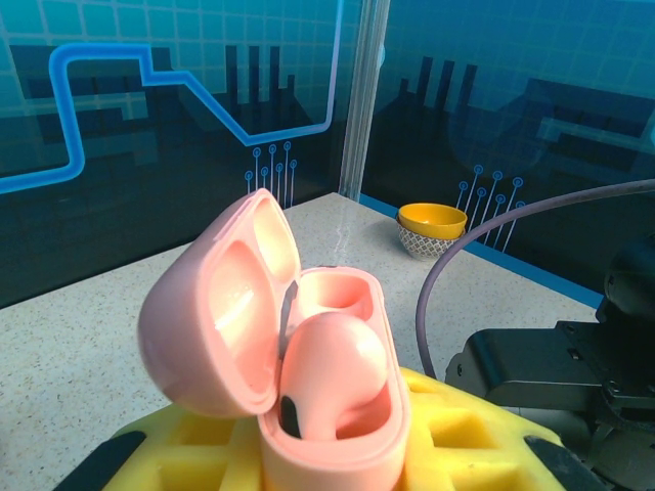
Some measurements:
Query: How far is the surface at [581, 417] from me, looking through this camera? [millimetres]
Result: Roughly 185 mm.
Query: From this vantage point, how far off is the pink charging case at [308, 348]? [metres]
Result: 0.053 m.
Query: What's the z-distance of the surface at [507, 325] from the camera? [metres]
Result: Approximately 0.552 m.
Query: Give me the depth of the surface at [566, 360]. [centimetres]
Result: Its depth is about 18.8 cm.
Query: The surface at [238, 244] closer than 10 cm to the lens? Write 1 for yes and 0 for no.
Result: 1
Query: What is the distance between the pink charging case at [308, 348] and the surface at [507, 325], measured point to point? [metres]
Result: They're about 0.568 m apart.
